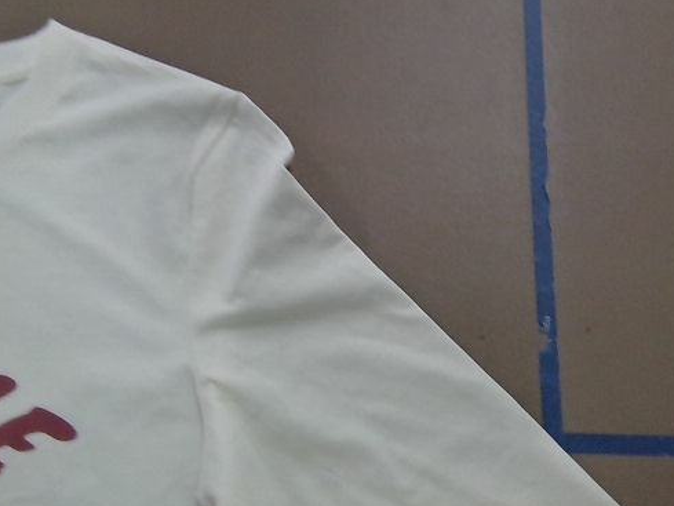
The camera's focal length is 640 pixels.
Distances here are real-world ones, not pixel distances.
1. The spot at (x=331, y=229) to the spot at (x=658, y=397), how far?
About 7.5 in apart.
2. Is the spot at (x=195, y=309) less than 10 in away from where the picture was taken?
No.
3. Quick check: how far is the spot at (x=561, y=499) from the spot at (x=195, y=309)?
About 8.3 in.
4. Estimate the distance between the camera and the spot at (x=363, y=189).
Its depth is about 14.2 in.
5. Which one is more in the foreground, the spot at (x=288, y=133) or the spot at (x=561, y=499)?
The spot at (x=561, y=499) is the nearer one.
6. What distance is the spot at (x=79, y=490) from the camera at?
It's roughly 12.7 in from the lens.
